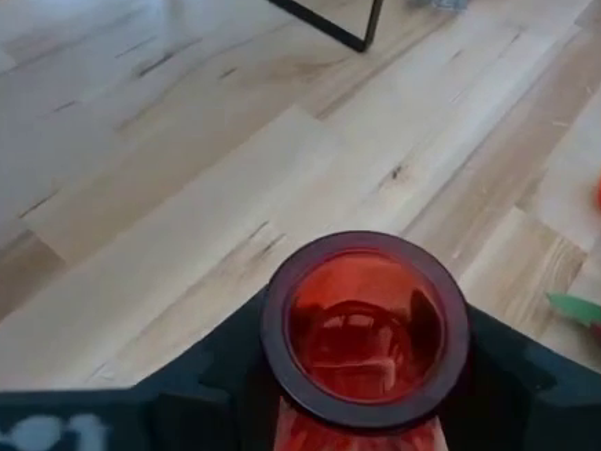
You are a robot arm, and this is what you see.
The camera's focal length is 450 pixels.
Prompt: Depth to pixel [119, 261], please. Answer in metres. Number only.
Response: 0.200

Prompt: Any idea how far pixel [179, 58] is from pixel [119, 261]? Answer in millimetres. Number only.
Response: 139

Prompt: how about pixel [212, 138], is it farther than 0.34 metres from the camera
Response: no

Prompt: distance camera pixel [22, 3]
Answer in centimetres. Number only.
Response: 28.9

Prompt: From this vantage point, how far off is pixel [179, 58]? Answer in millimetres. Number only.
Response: 274

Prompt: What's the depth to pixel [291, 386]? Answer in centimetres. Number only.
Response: 7.4

